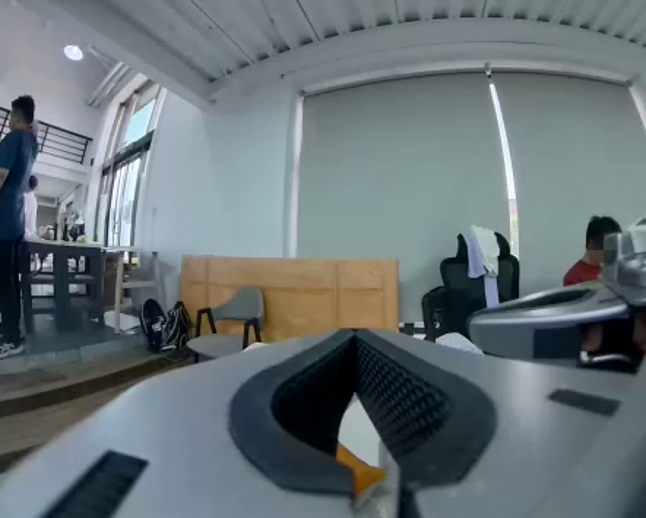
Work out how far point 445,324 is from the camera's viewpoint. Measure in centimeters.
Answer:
~132.8 centimeters
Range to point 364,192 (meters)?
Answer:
~1.659 meters
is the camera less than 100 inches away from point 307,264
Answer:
yes
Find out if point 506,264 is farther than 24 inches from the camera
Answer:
yes
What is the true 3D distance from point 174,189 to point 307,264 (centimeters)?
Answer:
~202.2 centimeters
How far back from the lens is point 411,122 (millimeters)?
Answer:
~1468 millimeters
